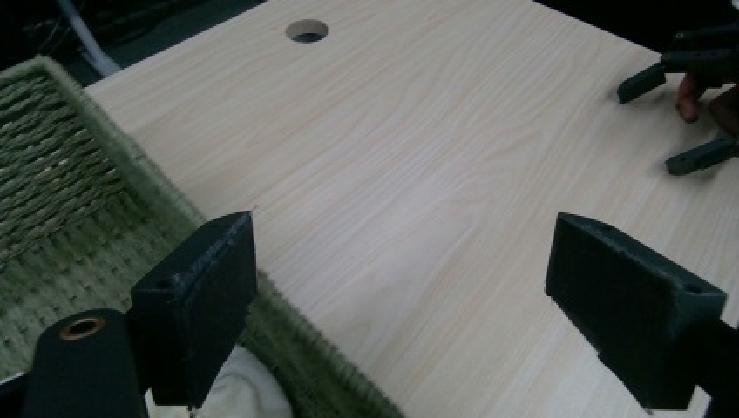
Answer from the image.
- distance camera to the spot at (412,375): 9 in
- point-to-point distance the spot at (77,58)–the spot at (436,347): 72 in
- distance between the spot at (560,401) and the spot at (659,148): 10 in
